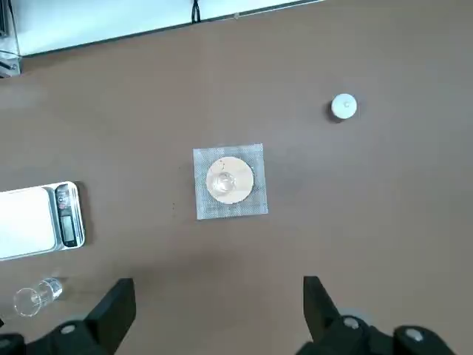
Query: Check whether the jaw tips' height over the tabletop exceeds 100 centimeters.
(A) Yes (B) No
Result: B
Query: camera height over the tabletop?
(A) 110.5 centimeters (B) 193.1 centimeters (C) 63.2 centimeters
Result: C
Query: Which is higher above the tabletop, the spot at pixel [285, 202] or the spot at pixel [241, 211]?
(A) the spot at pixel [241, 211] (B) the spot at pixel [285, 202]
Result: A
